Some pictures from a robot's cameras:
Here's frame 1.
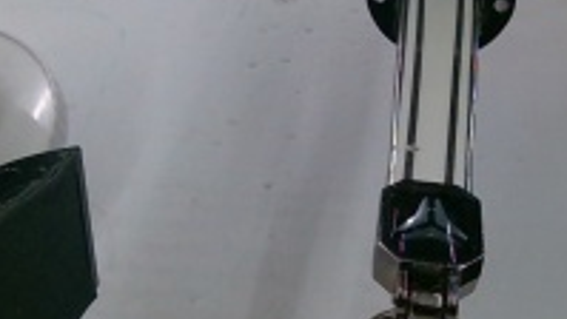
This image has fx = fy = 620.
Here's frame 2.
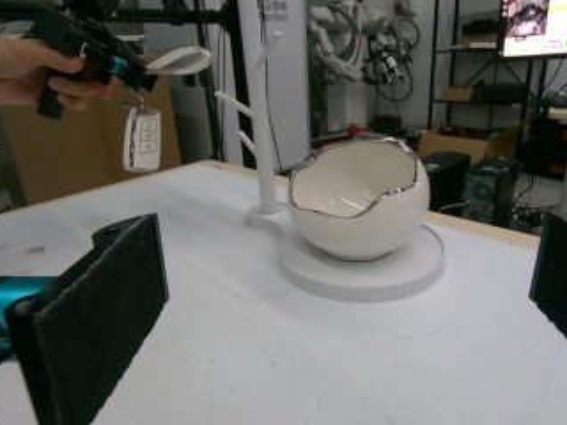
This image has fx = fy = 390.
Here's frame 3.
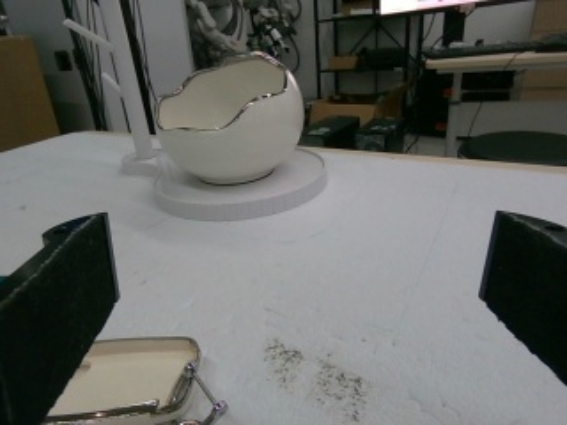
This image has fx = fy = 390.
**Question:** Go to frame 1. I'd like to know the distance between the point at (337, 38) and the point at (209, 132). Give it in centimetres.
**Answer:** 9.8 cm.

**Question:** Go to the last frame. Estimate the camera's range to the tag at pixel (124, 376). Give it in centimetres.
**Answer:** 16.9 cm.

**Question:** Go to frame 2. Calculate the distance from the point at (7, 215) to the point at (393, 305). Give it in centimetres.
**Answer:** 59.1 cm.

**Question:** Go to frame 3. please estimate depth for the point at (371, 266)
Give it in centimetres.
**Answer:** 23.4 cm.

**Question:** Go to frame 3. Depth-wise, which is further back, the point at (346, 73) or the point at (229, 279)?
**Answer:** The point at (346, 73).

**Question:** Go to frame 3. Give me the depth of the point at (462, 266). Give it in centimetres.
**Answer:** 22.8 cm.

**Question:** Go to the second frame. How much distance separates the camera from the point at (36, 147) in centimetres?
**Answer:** 167.1 cm.

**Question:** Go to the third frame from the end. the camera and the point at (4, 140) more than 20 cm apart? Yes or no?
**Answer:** Yes.

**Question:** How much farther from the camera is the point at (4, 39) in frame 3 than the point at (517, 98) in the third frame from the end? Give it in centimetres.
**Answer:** 127.6 cm.

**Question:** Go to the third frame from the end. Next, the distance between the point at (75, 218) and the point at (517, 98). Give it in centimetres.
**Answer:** 29.0 cm.

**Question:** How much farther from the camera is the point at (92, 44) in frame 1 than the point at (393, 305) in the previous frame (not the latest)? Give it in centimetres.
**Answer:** 5.2 cm.

